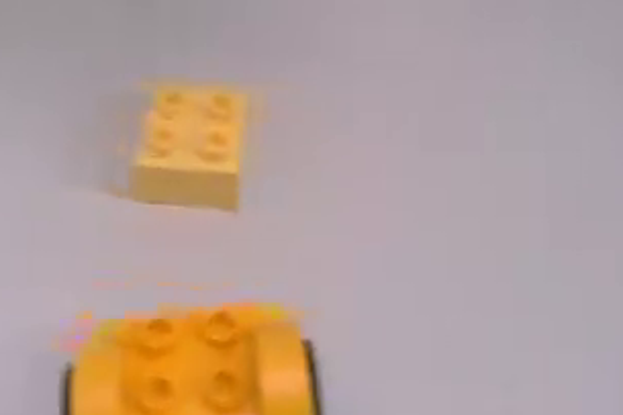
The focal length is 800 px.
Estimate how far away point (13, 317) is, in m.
0.229
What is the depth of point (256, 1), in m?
0.326
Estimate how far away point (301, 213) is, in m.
0.255
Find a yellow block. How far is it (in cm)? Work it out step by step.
Pixel: (188, 152)
Edge pixels: (182, 205), (193, 89)
Span in the image = sqrt((193 - 182)^2 + (205 - 89)^2) = 117 px
Real span ≈ 3.9 cm
Distance = focal length * real span / span in the image = 800 * 3.9 / 117 = 26.7 cm
